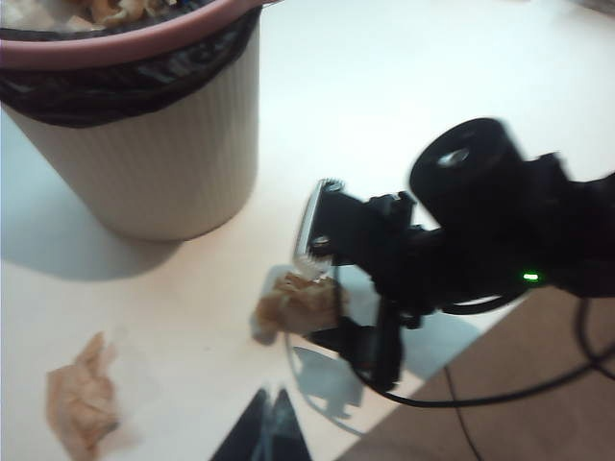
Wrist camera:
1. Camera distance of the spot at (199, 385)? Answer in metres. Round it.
0.39 m
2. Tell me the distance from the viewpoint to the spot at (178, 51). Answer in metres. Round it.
0.24 m
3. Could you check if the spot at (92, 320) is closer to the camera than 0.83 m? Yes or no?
yes
